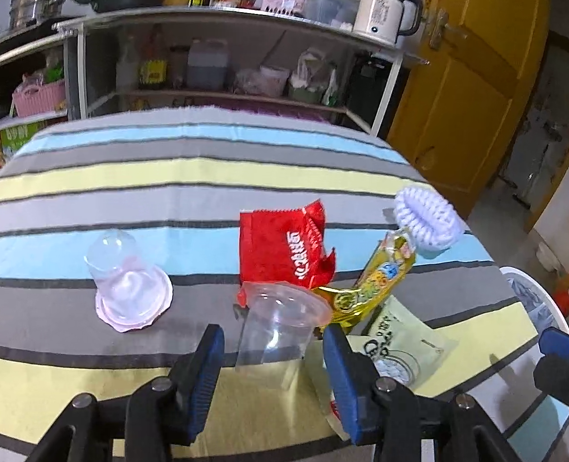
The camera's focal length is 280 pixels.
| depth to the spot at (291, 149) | 32.7 centimetres |
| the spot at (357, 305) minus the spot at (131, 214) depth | -4.6 centimetres |
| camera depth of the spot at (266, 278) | 16.6 centimetres |
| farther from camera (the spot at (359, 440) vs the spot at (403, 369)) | The spot at (403, 369) |
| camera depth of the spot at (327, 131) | 40.7 centimetres |
